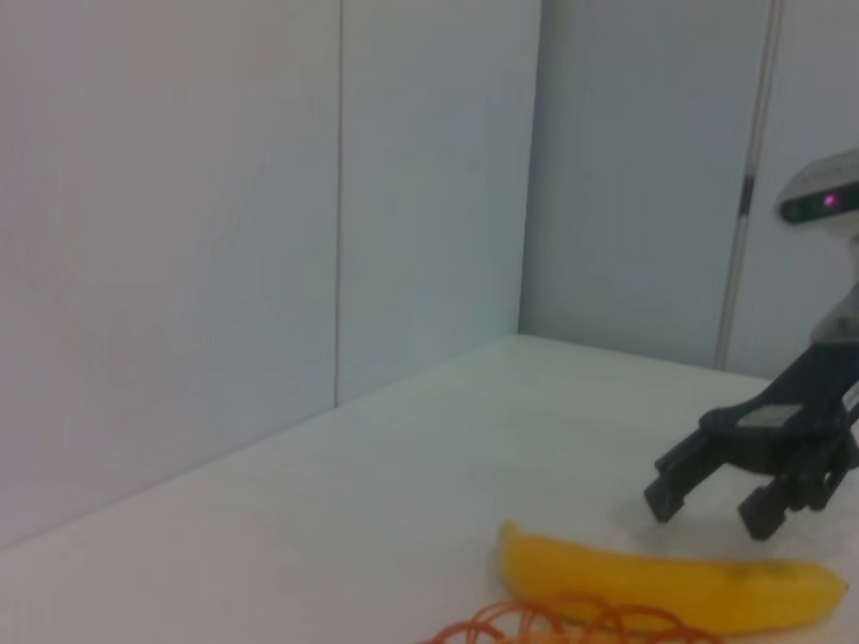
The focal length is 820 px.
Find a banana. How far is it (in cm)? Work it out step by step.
Location: (726, 597)
Endpoints: (499, 562), (833, 607)
Apparent span = √((833 - 499)² + (607 - 562)²) = 337 px
True span ≈ 19.0 cm
Depth = focal length · true span / apparent span = 820 · 19.0 / 337 = 46.2 cm
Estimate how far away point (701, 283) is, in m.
1.04
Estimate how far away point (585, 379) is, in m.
0.94
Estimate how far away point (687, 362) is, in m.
1.07
